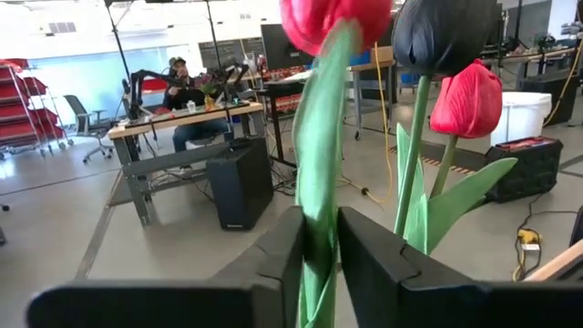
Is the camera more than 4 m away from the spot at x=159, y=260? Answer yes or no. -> No
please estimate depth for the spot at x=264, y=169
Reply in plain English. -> The spot at x=264, y=169 lies at roughly 2.50 m from the camera.
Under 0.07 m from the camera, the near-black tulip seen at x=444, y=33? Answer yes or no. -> No
